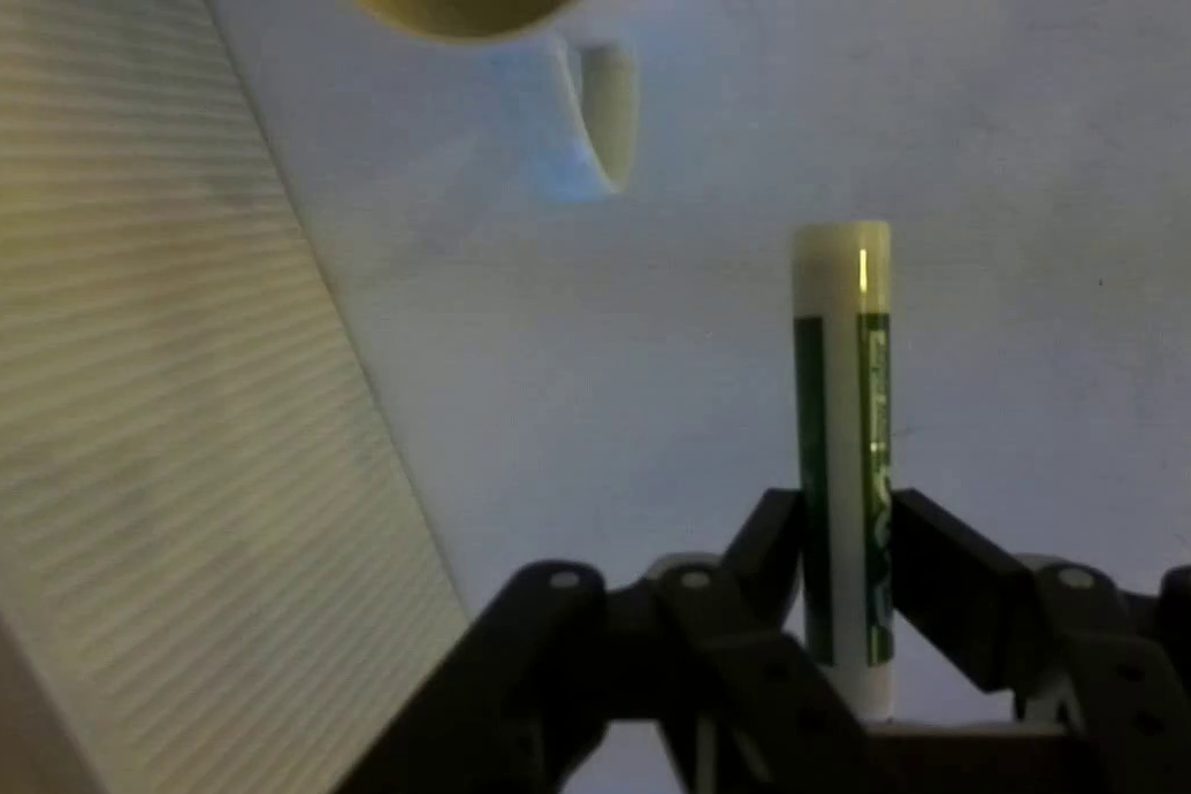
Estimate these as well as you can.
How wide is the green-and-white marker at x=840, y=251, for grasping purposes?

~15 millimetres

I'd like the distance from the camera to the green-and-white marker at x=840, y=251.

~145 millimetres

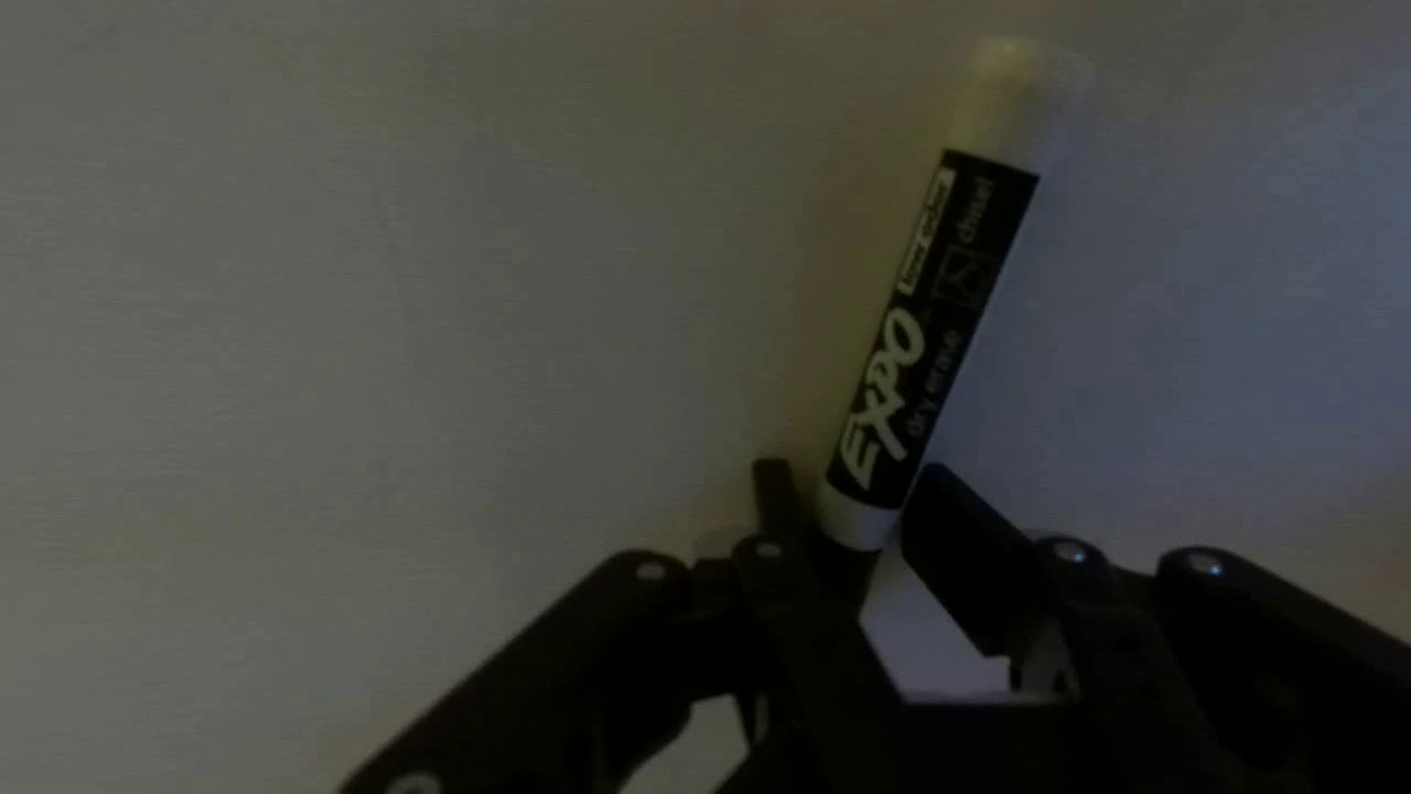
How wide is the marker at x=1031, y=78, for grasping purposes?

~16 millimetres

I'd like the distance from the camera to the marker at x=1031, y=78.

~138 millimetres

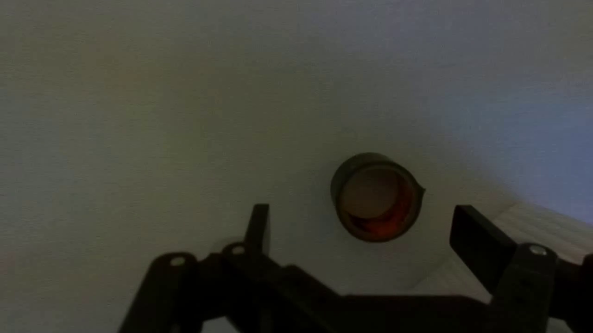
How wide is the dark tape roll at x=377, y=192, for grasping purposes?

~53 millimetres

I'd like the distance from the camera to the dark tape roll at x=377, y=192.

~212 millimetres

